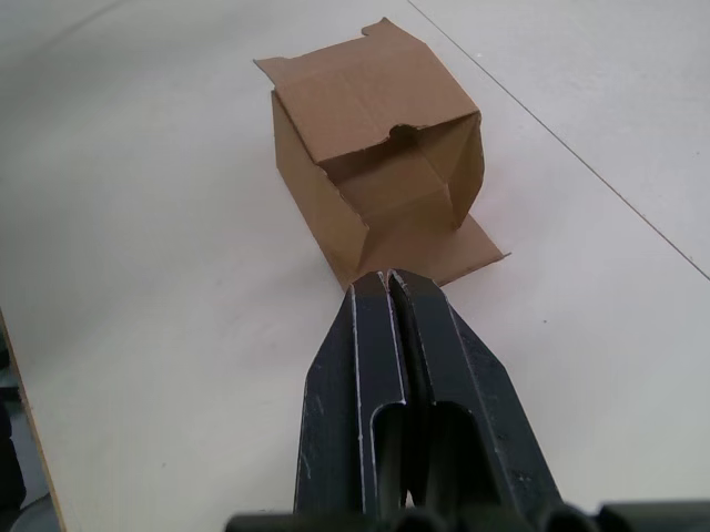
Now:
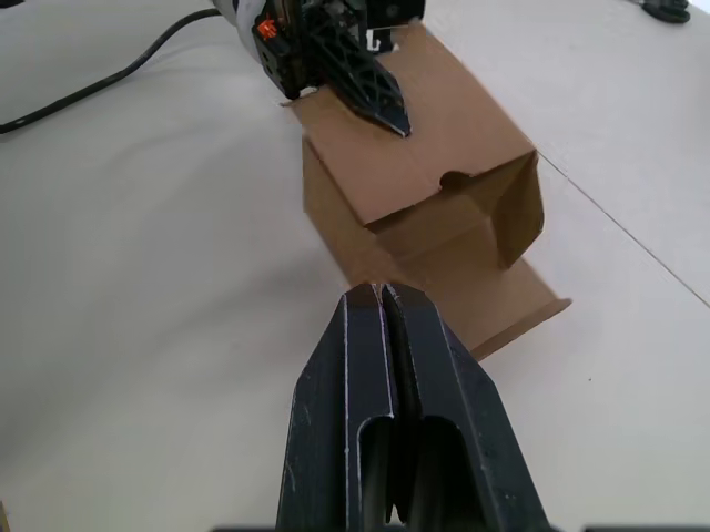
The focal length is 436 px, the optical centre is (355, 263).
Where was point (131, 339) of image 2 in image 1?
[122, 275]
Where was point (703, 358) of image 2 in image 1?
[652, 318]
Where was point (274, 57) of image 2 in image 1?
moved
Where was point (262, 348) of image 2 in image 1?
[232, 287]
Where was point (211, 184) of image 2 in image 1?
[202, 145]
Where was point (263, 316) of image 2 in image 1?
[236, 260]
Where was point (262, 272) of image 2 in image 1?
[239, 222]
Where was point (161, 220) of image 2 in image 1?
[156, 175]
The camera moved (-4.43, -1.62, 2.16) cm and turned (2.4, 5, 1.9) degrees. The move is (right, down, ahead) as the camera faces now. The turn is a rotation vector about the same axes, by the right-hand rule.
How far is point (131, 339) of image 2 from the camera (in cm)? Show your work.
Match in image 1: (122, 275)
Lens distortion: small
With the camera's turn undone = (122, 275) rotated by (-2.4, -5, -1.9) degrees = (71, 303)
Shift in x = 71 - 131 = -60 px
Pixels from centre = 71 - 355 = -284 px
Depth = (focal length * move right - pixels from centre * move ahead) / shift = (436 * (-4.43) - (-284) * 2.16) / (-60) = (-1931.48 - (-613.44)) / (-60) = -1318.04 / (-60) = 22.0 cm
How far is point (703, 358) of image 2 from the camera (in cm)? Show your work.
Match in image 1: (652, 318)
Lens distortion: too large to triangulate
Depth ~ 24.2 cm
